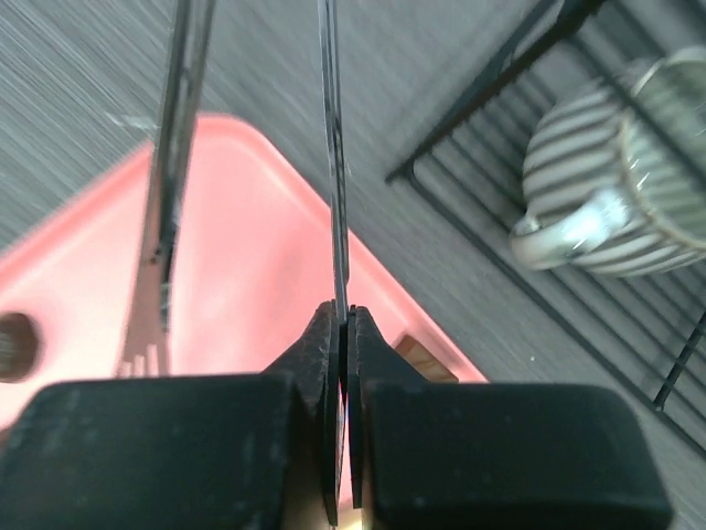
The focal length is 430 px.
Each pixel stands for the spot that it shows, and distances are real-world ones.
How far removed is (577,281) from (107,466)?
27.5 cm

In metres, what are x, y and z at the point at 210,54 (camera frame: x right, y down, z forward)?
(-0.075, -0.109, 0.224)

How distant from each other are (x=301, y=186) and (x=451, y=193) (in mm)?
87

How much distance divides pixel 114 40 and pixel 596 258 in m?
0.258

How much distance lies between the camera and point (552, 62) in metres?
0.267

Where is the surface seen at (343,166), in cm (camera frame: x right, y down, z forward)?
(-0.6, -5.3, 23.4)

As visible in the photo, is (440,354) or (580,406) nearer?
(580,406)

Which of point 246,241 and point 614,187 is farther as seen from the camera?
point 246,241

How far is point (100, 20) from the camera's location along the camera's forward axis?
0.213 metres

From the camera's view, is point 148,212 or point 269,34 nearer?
point 148,212

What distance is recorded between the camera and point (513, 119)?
0.258 meters

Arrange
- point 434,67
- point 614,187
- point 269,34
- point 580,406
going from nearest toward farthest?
1. point 580,406
2. point 614,187
3. point 269,34
4. point 434,67

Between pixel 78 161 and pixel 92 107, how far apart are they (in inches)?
1.09

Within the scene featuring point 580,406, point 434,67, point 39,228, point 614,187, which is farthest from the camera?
point 434,67

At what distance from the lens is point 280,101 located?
230mm

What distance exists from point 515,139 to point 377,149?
0.086m

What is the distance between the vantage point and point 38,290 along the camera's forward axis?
196mm

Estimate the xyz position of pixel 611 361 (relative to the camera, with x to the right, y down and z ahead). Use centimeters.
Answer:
(15.9, 6.0, 26.4)

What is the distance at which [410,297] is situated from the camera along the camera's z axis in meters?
0.226

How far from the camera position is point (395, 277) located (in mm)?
238

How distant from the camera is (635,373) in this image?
0.268 meters

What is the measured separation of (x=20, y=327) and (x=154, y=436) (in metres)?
0.201

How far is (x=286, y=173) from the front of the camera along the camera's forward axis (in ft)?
0.723
